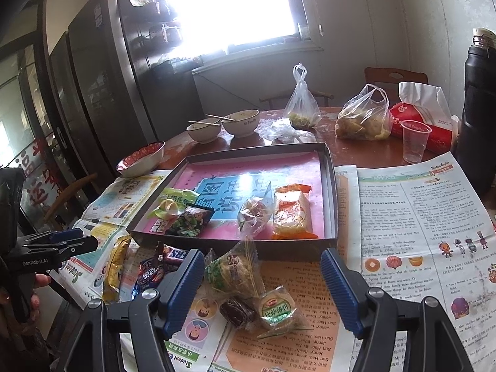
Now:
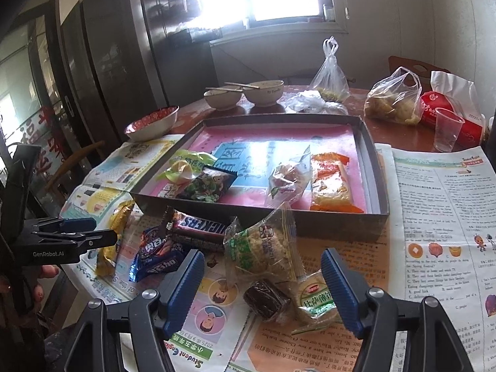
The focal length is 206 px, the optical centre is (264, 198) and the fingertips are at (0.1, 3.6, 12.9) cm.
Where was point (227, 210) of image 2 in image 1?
[205, 243]
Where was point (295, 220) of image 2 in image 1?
[256, 249]
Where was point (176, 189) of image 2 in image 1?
[165, 224]
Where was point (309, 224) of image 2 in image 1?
[269, 251]
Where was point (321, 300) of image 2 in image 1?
[278, 311]
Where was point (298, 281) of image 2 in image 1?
[259, 297]
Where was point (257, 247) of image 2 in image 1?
[226, 272]
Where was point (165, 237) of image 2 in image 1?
[157, 267]
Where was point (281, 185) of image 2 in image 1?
[246, 220]
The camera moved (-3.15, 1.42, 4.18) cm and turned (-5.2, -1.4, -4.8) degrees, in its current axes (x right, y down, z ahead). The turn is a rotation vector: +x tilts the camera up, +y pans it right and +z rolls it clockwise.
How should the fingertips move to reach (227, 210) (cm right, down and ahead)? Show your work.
Same point in image 1: (205, 243)
Lens distortion: too large to triangulate
Depth ≈ 19.3 cm
Right of the camera = (x − centre x) × depth ÷ focal length = (227 − 264) × 19.3 ÷ 206 = -3.5 cm
Down from the camera = (y − centre y) × depth ÷ focal length = (210 − 198) × 19.3 ÷ 206 = 1.1 cm
Offset = (right, down, depth) − fingertips = (-3.5, 1.1, 19.3) − (0.1, 3.6, 12.9) = (-3.6, -2.5, 6.4) cm
Between the fingers? no
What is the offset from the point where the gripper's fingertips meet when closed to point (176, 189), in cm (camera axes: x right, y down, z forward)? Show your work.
Same point in image 1: (165, 224)
Lens distortion: small
Corrected for the turn = (165, 224) rotated by (5.2, 1.4, 4.8) degrees = (171, 197)
Shift in y = 197 − 189 = 8 px, too small to triangulate
Depth ≈ 27.1 cm
Right of the camera ≈ -12.4 cm
Down from the camera ≈ -1.2 cm
Offset = (right, down, depth) − fingertips = (-12.4, -1.2, 27.1) − (0.1, 3.6, 12.9) = (-12.5, -4.8, 14.2) cm
Between the fingers? no
